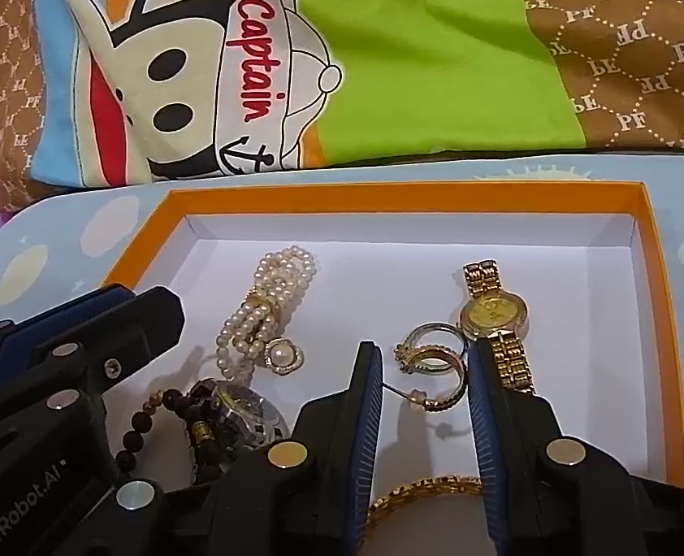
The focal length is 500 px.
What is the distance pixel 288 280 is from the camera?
20.0cm

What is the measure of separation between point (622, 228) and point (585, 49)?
132mm

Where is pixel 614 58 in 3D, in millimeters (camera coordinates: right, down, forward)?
(144, -118, 224)

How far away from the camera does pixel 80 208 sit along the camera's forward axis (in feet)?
1.036

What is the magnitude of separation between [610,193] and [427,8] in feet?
0.597

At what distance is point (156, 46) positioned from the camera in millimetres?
297

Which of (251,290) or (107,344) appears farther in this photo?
(251,290)

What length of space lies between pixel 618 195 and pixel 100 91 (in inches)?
13.51

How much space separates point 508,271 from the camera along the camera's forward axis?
0.177 meters

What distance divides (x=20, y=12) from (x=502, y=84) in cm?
44.3

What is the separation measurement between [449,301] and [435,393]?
0.037 metres

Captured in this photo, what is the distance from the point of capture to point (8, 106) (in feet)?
1.260

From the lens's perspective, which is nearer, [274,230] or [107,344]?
[107,344]

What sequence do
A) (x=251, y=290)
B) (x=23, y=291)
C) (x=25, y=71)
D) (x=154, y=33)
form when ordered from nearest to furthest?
1. (x=251, y=290)
2. (x=23, y=291)
3. (x=154, y=33)
4. (x=25, y=71)

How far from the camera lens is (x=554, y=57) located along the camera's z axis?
25.0 cm

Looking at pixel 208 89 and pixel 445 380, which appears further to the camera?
pixel 208 89

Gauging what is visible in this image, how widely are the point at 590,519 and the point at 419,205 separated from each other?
142mm

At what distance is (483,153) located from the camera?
10.35 inches

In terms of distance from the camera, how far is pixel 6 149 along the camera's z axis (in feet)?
1.248

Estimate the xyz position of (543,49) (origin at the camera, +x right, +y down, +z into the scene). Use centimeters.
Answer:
(11.2, -13.1, 25.1)

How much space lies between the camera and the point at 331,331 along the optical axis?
0.606ft

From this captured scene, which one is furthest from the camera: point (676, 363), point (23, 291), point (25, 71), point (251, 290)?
point (25, 71)

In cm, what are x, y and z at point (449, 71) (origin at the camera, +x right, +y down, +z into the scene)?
(6.1, -12.2, 27.6)
